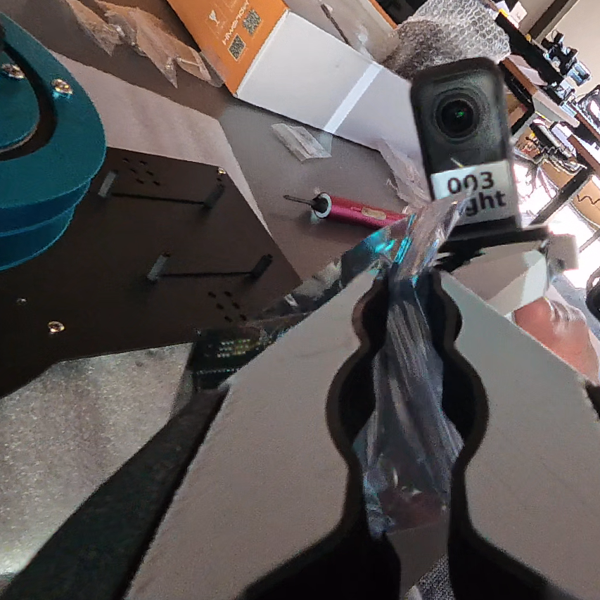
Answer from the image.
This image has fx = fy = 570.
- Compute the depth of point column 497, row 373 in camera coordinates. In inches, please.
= 3.7
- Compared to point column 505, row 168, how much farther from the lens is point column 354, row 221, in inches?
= 8.0
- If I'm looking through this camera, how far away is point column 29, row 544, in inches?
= 7.5
